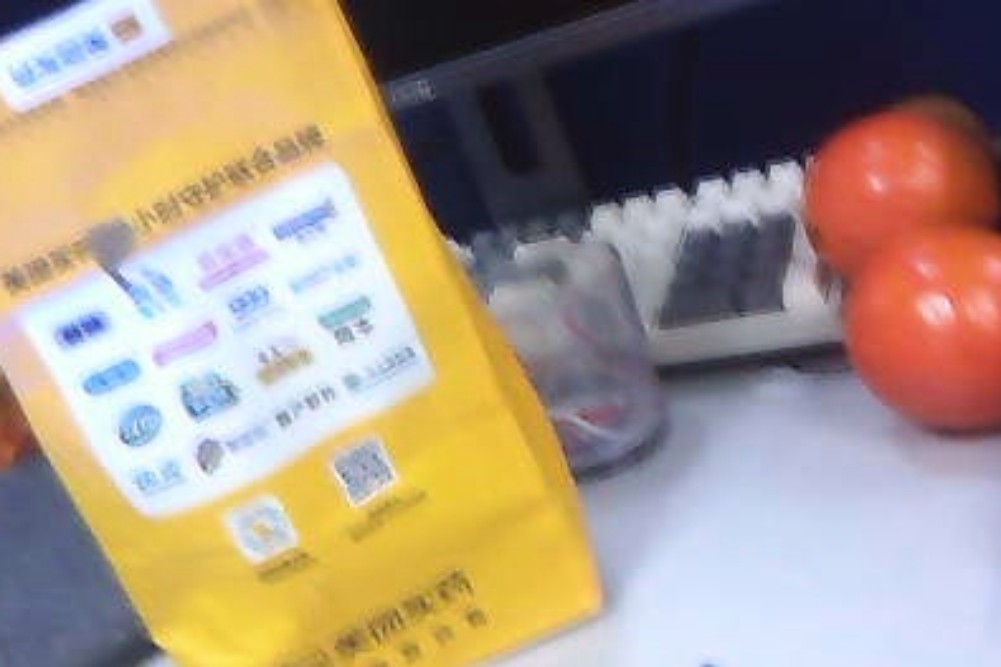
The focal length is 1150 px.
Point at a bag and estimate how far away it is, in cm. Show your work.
Position in the image: (158, 191)
Opposite edges: (47, 449), (446, 250)
Size in the image = √((446 - 47)² + (449 - 250)²) = 446 px
Real size ≈ 15.5 cm
Distance from the camera = focal length · real size / size in the image = 1150 · 15.5 / 446 = 40.0 cm
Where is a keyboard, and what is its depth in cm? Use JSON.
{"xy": [731, 282], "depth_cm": 55.2}
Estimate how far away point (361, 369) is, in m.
0.391
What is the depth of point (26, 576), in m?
0.601
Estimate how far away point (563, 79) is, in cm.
70.2
